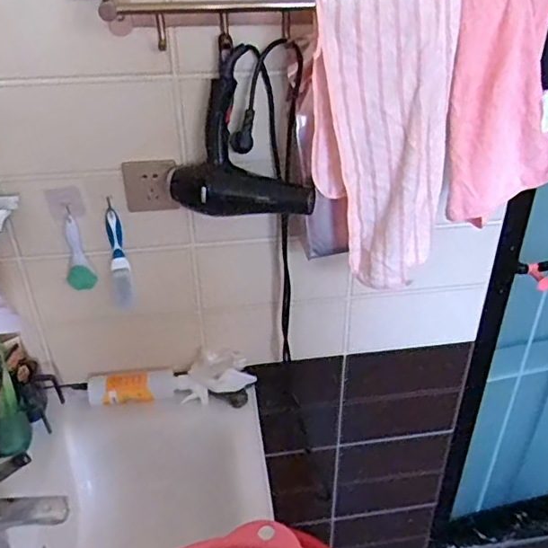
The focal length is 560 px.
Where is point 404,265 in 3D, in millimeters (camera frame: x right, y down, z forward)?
(201, -13, 860)

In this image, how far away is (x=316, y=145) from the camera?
823 mm

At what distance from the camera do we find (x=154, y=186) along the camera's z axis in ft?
3.112

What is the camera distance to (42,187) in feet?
3.036

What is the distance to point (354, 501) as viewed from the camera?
1.589 metres

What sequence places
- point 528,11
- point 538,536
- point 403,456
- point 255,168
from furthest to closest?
point 538,536, point 403,456, point 255,168, point 528,11

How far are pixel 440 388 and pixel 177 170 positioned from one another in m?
0.858

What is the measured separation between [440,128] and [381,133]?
8.9 cm

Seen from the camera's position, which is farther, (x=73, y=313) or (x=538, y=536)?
(x=538, y=536)

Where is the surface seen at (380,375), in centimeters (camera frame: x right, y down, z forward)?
(24.4, 23.1, 128.6)

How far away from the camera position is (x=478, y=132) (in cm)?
80.7

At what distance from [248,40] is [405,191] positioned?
331mm

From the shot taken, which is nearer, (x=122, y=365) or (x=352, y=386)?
(x=122, y=365)

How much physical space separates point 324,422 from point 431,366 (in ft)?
0.942

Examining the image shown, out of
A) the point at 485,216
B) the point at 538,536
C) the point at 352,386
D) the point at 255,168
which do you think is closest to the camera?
the point at 485,216

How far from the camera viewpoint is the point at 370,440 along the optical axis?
1432mm

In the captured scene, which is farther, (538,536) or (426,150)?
(538,536)

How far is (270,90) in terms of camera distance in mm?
896

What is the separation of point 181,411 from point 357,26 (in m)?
0.784

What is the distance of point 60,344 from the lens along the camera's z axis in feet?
3.628

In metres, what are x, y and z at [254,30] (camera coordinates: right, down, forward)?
(-0.029, -0.367, 0.850)

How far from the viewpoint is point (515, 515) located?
1.781 meters

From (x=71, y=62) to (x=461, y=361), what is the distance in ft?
3.407
